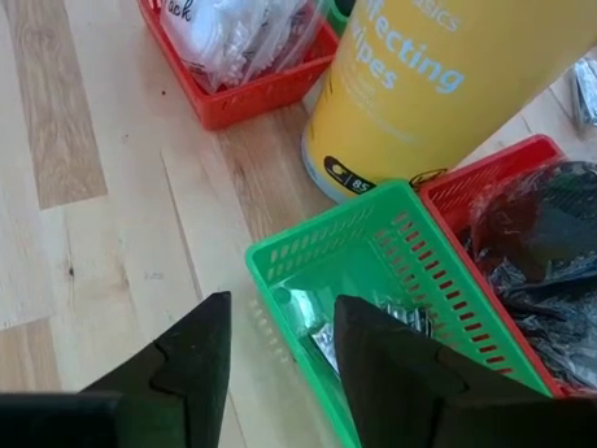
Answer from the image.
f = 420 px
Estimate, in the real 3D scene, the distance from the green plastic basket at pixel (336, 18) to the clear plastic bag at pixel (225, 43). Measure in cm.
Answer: 8.7 centimetres.
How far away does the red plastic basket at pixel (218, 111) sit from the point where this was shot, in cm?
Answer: 28.8 centimetres.
